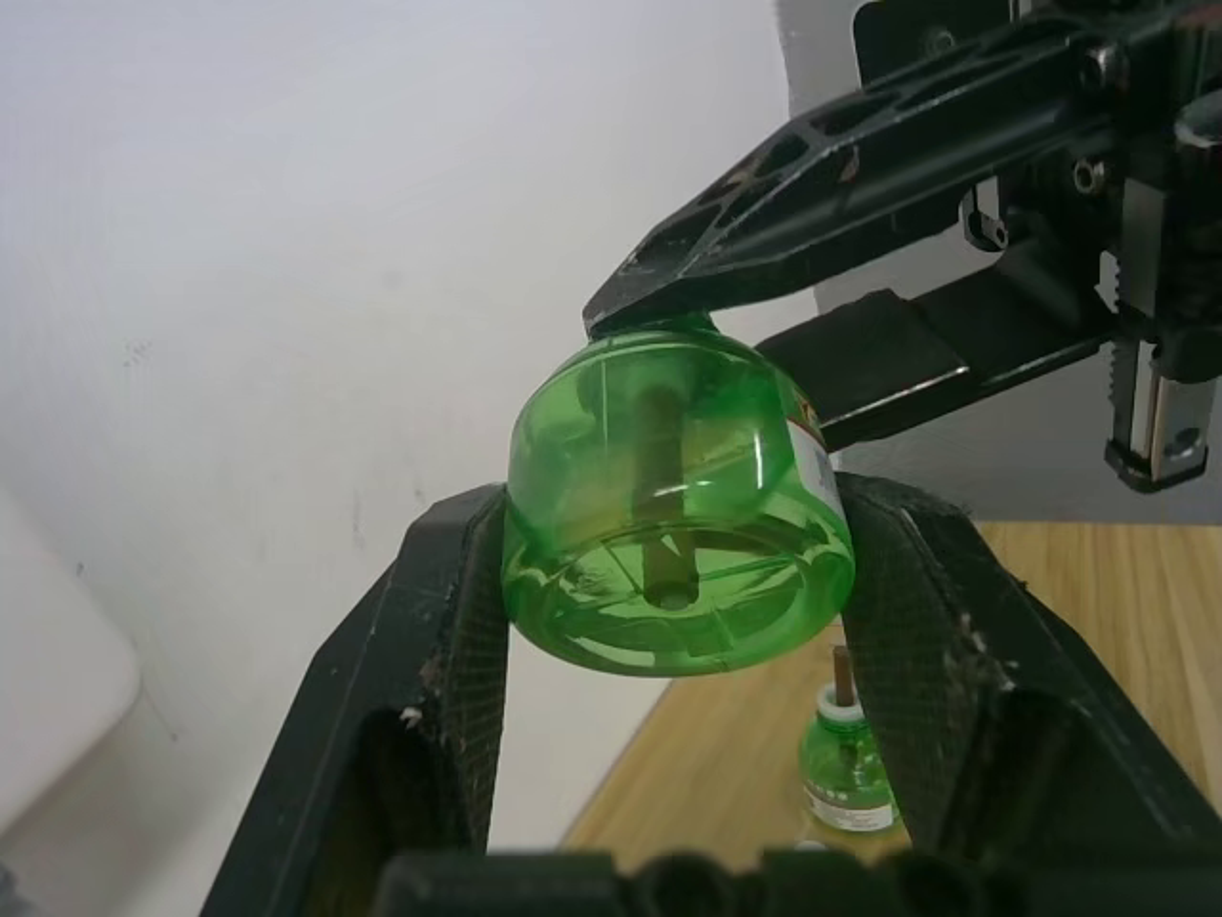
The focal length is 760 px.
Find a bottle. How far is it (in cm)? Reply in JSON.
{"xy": [676, 533], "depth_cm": 8.1}
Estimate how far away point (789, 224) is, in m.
0.095
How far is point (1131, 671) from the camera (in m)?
0.389
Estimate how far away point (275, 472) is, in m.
0.271
